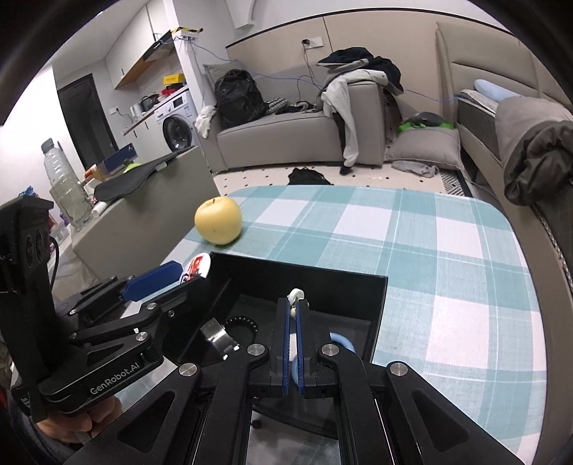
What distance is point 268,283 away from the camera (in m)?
0.219

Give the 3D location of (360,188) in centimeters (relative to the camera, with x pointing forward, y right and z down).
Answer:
(38.7, 12.5, -11.1)

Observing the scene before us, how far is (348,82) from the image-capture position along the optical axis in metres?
0.867

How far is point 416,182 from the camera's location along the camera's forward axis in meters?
0.991

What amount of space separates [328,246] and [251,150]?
1.358 m

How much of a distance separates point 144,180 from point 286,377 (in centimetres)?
42.0

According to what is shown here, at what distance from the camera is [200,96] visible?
1.440m

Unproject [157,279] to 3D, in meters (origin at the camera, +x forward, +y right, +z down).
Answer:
(0.160, -0.114, 0.027)

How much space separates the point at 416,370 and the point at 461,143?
1.486m

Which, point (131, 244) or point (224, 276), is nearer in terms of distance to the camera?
point (224, 276)

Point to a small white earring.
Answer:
(295, 295)

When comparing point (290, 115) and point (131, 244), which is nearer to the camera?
point (131, 244)

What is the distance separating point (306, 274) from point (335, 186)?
27.3 cm

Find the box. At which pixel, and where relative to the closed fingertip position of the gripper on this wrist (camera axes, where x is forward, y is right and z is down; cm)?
(380, 304), offset (1.5, 6.0, 0.3)

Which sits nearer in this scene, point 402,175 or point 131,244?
point 131,244

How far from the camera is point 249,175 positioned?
1517 millimetres

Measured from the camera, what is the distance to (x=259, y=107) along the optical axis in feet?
4.404

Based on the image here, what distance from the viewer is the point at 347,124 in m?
0.984

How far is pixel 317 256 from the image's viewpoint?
0.936 ft
